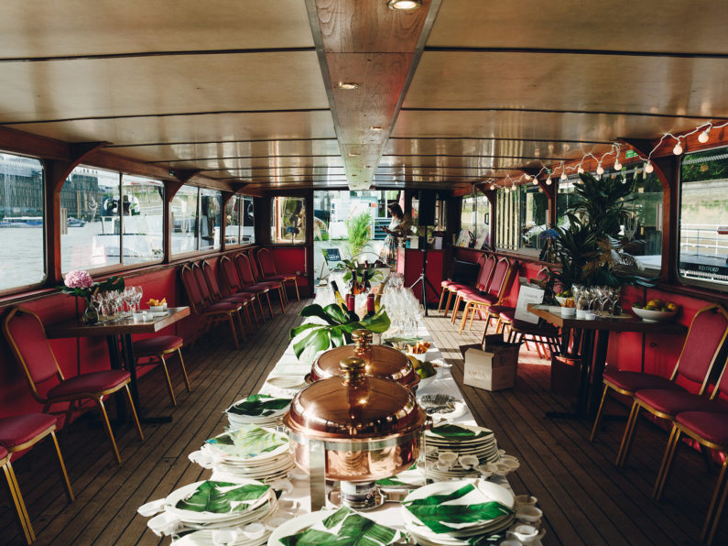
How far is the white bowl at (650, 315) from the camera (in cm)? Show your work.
Endpoints: (631, 308), (675, 314)
Physical size ~ 36.5 cm
Size in pixels = sqrt((675 - 631)**2 + (314 - 308)**2) = 44 px
Focal length ~ 590 px
Distance from the camera = focal length * physical size / size in pixels = 590 * 36.5 / 44 = 489.4 cm
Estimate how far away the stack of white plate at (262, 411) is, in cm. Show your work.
Endpoints: (224, 411), (288, 409)
Physical size ~ 22.8 cm
Size in pixels = sqrt((288 - 224)**2 + (411 - 409)**2) = 64 px
Distance from the camera = focal length * physical size / size in pixels = 590 * 22.8 / 64 = 210.2 cm
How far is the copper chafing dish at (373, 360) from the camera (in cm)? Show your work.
Endpoints: (311, 370), (420, 379)
Physical size ~ 33.7 cm
Size in pixels = sqrt((420 - 311)**2 + (379 - 370)**2) = 109 px
Distance from the camera = focal length * physical size / size in pixels = 590 * 33.7 / 109 = 182.4 cm
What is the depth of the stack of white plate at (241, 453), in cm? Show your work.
Endpoints: (191, 453), (292, 469)
Physical size ~ 30.5 cm
Size in pixels = sqrt((292 - 191)**2 + (469 - 453)**2) = 102 px
Distance from the camera = focal length * physical size / size in pixels = 590 * 30.5 / 102 = 176.4 cm
